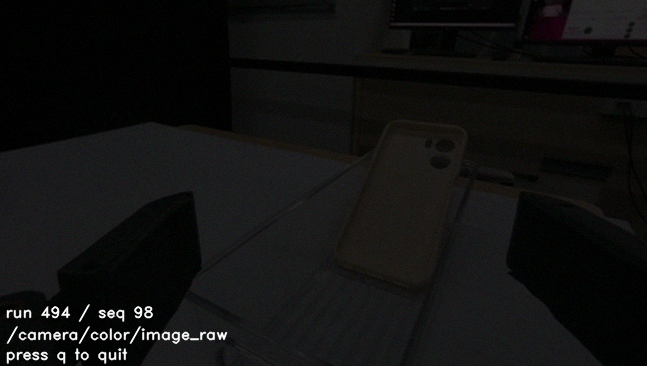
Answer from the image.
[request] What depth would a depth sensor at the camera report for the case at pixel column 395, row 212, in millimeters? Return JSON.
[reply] {"answer_mm": 284}
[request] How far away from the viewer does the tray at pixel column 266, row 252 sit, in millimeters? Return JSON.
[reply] {"answer_mm": 199}
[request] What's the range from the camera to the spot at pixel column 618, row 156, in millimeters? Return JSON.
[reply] {"answer_mm": 1154}
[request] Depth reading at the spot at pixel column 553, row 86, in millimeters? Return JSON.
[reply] {"answer_mm": 930}
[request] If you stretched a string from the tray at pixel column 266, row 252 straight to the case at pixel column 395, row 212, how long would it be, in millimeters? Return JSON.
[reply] {"answer_mm": 130}
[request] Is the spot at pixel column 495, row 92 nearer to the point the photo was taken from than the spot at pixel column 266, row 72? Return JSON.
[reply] {"answer": true}
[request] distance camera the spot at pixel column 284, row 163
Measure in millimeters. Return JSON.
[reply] {"answer_mm": 497}
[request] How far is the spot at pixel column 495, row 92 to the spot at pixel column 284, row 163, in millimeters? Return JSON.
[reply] {"answer_mm": 1107}
